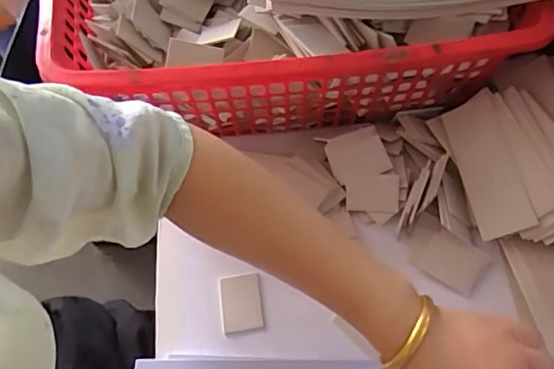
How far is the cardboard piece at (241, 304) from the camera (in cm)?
50.4
